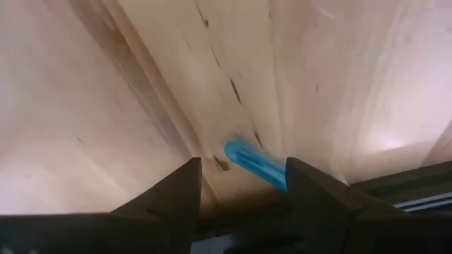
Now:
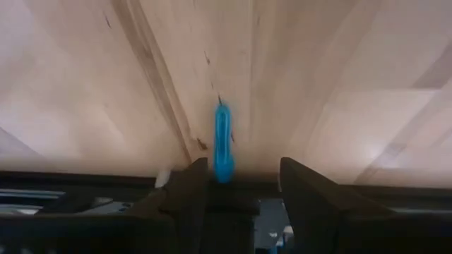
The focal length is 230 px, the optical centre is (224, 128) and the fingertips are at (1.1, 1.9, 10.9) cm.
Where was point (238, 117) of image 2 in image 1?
[263, 110]
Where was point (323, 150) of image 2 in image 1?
[380, 134]
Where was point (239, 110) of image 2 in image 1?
[263, 99]
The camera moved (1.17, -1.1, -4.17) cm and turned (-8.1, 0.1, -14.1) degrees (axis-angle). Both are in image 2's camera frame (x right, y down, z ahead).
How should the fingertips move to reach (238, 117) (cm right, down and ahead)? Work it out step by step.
Same point in image 1: (263, 110)
Lens distortion: small
With the camera's turn undone = (263, 110) rotated by (8.1, -0.1, 14.1) degrees = (271, 87)
Disparity in x = 271 - 238 = 33 px
Pixels from centre = 271 - 224 = 47 px
Depth = (focal length × move right - pixels from centre × move ahead) / disparity = (230 × 1.17 - 47 × (-4.17)) / 33 = (269.1 - (-195.99)) / 33 = 465.09 / 33 = 14.1 cm
Right of the camera = (x - centre x) × depth / focal length = (238 - 224) × 14.1 / 230 = 0.9 cm
Down from the camera = (y - centre y) × depth / focal length = (117 - 128) × 14.1 / 230 = -0.7 cm
From the fingertips = (right, down, depth) - fingertips = (0.9, -0.7, 14.1) - (1.1, 1.9, 10.9) = (-0.2, -2.6, 3.2) cm
Would the fingertips close on that exact spot? no
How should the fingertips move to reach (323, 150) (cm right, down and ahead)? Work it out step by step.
Same point in image 1: (380, 134)
Lens distortion: small
With the camera's turn undone = (380, 134) rotated by (8.1, -0.1, 14.1) degrees = (376, 139)
Disparity in x = 376 - 323 = 53 px
Pixels from centre = 376 - 224 = 152 px
Depth = (focal length × move right - pixels from centre × move ahead) / disparity = (230 × 1.17 - 152 × (-4.17)) / 53 = (269.1 - (-633.84)) / 53 = 902.94 / 53 = 17.0 cm
Right of the camera = (x - centre x) × depth / focal length = (323 - 224) × 17.0 / 230 = 7.3 cm
Down from the camera = (y - centre y) × depth / focal length = (150 - 128) × 17.0 / 230 = 1.6 cm
From the fingertips = (right, down, depth) - fingertips = (7.3, 1.6, 17.0) - (1.1, 1.9, 10.9) = (6.2, -0.3, 6.1) cm
Would the fingertips close on that exact spot? no
